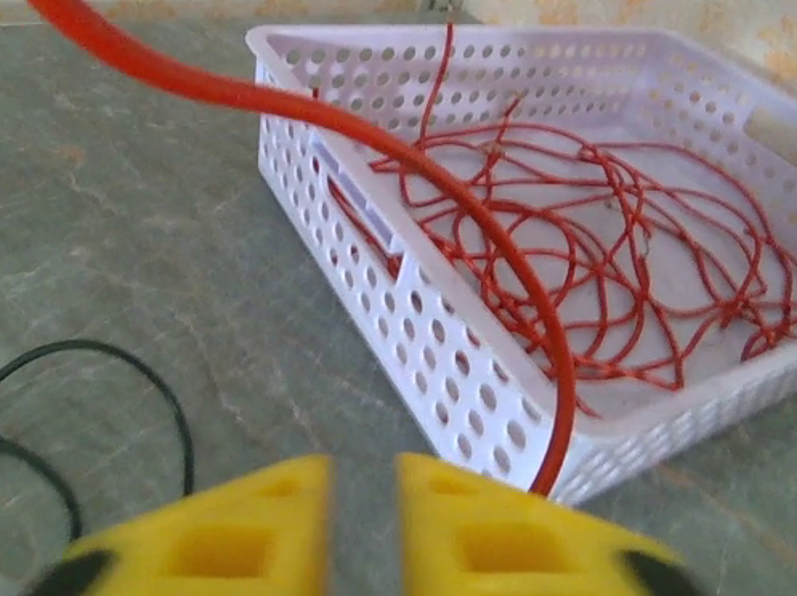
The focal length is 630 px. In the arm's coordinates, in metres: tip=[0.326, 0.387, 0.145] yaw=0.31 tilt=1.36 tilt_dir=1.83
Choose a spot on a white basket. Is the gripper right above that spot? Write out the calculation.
White basket: pixel (477, 394)
Going straight down, the gripper lands: below the image
Gap right in the image ≈ 0.051 m
Gap up in the image ≈ 0.078 m
Image right, in the arm's axes = (cos(yaw), sin(yaw)) = (cos(0.31), sin(0.31)) = (0.952, 0.305)
Image up, in the arm's axes = (-sin(yaw), cos(yaw)) = (-0.305, 0.952)
Move = gap right × image right + gap up × image up = 0.051 × (0.952, 0.305) + 0.078 × (-0.305, 0.952) = (0.025, 0.090) m
New position = tip + move = (0.326, 0.387) + (0.025, 0.090) = (0.351, 0.477) m
Length of the move = √(0.025² + 0.090²) = 0.093 m
Lined up (within 0.02 m)? 0.093 ≥ 0.02, so no
